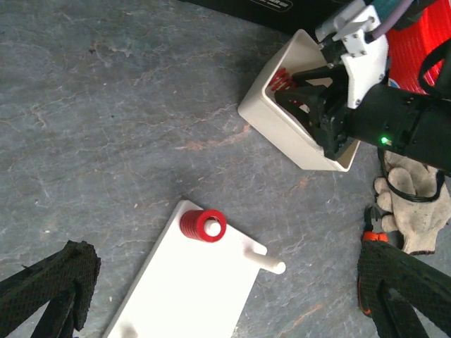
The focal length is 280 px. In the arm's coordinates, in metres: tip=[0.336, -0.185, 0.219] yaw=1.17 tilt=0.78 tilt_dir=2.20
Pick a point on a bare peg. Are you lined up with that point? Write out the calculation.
Bare peg: pixel (267, 262)
Where the gripper would land if lowered straight down: (139, 241)
Offset right in the picture ≈ 0.124 m
Offset up in the picture ≈ -0.023 m
Picture right, in the arm's axes = (cos(yaw), sin(yaw)) = (cos(1.17), sin(1.17)) = (0.390, 0.921)
Picture up, in the arm's axes = (-sin(yaw), cos(yaw)) = (-0.921, 0.390)
Move = offset right × picture right + offset up × picture up = 0.124 × (0.390, 0.921) + (-0.023) × (-0.921, 0.390) = (0.070, 0.105) m
New position = tip + move = (0.336, -0.185) + (0.070, 0.105) = (0.406, -0.080) m
Length of the move = √(0.070² + 0.105²) = 0.126 m
Lined up (within 0.02 m)? 0.126 ≥ 0.02, so no
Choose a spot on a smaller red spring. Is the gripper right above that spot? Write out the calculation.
Smaller red spring: pixel (203, 225)
Where the gripper would land if lowered straight down: (139, 241)
Offset right in the picture ≈ 0.046 m
Offset up in the picture ≈ 0.015 m
Picture right, in the arm's axes = (cos(yaw), sin(yaw)) = (cos(1.17), sin(1.17)) = (0.390, 0.921)
Picture up, in the arm's axes = (-sin(yaw), cos(yaw)) = (-0.921, 0.390)
Move = offset right × picture right + offset up × picture up = 0.046 × (0.390, 0.921) + 0.015 × (-0.921, 0.390) = (0.004, 0.048) m
New position = tip + move = (0.336, -0.185) + (0.004, 0.048) = (0.340, -0.137) m
Length of the move = √(0.004² + 0.048²) = 0.048 m
Lined up (within 0.02 m)? 0.048 ≥ 0.02, so no
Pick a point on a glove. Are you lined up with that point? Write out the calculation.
Glove: pixel (415, 211)
Where the gripper would land if lowered straight down: (139, 241)
Offset right in the picture ≈ 0.406 m
Offset up in the picture ≈ 0.036 m
Picture right, in the arm's axes = (cos(yaw), sin(yaw)) = (cos(1.17), sin(1.17)) = (0.390, 0.921)
Picture up, in the arm's axes = (-sin(yaw), cos(yaw)) = (-0.921, 0.390)
Move = offset right × picture right + offset up × picture up = 0.406 × (0.390, 0.921) + 0.036 × (-0.921, 0.390) = (0.125, 0.388) m
New position = tip + move = (0.336, -0.185) + (0.125, 0.388) = (0.461, 0.203) m
Length of the move = √(0.125² + 0.388²) = 0.408 m
Lined up (within 0.02 m)? 0.408 ≥ 0.02, so no
